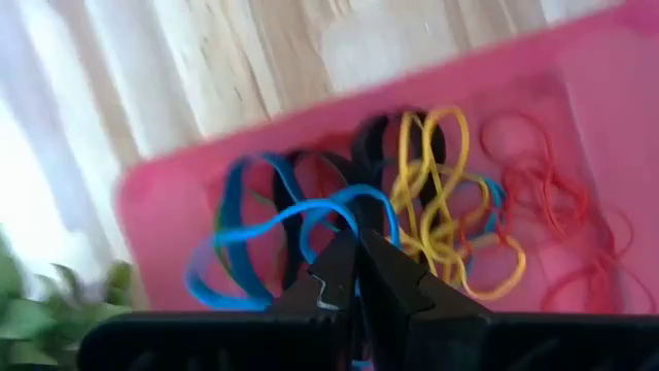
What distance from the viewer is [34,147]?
0.23 metres

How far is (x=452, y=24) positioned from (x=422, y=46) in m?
0.02

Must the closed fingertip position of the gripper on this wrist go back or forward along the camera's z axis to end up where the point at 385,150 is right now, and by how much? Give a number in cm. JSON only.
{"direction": "forward", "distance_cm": 9.3}

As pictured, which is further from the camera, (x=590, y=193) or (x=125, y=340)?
(x=590, y=193)

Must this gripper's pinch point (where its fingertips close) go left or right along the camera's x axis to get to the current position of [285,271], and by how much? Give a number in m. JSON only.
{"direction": "left", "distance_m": 0.038}

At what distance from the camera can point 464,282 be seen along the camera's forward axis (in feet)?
0.66

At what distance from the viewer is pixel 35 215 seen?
229 millimetres

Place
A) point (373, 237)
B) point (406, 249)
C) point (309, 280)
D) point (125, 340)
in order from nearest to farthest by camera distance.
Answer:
point (125, 340)
point (309, 280)
point (373, 237)
point (406, 249)

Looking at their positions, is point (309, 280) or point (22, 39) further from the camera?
point (22, 39)

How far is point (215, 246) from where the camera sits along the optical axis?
211 mm

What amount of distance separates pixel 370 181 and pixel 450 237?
0.06m

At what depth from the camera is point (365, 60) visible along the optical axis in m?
0.20

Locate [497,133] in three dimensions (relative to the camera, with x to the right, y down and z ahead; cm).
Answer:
(10.0, -3.3, 20.0)

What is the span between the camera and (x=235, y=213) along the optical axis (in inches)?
8.13

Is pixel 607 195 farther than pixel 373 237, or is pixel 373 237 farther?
pixel 607 195

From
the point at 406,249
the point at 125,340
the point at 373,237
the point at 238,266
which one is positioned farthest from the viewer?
the point at 238,266

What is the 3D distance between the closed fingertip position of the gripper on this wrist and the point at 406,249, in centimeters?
8.2

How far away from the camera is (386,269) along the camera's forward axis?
76 mm

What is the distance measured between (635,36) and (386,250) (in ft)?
0.71

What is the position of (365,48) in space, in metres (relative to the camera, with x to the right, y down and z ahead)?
(0.020, -0.085, 0.204)

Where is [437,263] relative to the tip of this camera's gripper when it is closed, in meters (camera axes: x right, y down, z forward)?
(0.053, 0.026, 0.089)

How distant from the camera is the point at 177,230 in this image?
21.9 centimetres

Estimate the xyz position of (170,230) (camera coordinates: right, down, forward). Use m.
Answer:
(-0.107, 0.028, 0.220)

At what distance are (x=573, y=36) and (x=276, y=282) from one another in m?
0.23

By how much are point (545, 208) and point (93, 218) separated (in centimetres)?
29.3

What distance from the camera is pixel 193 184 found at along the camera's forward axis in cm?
21.5

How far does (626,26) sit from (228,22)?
0.24m
